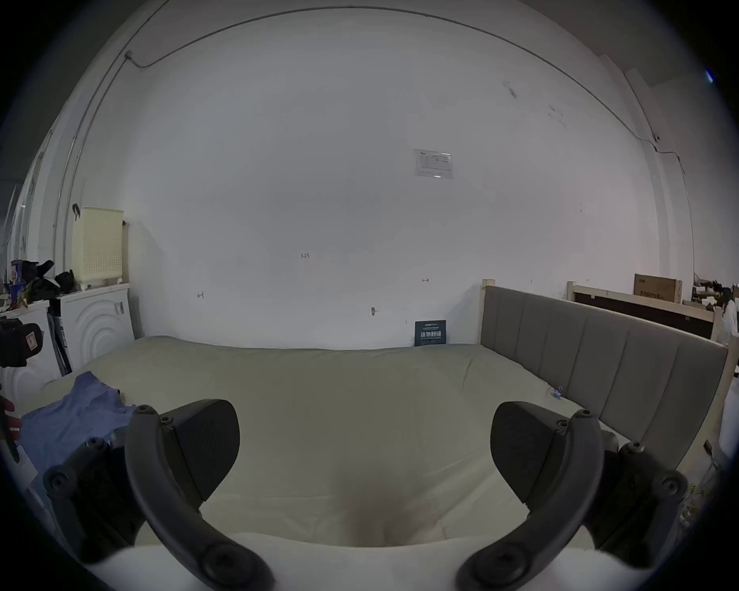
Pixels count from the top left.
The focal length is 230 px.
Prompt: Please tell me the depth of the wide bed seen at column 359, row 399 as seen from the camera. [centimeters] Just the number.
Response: 65.7

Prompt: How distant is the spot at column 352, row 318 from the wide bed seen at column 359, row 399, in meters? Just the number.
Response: 0.520

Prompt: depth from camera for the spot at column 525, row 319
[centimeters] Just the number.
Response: 75.0

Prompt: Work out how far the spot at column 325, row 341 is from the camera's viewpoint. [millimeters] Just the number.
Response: 1133

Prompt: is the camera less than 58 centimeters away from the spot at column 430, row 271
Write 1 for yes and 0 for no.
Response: 0

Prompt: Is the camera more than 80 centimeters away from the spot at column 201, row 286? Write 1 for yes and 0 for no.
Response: 1

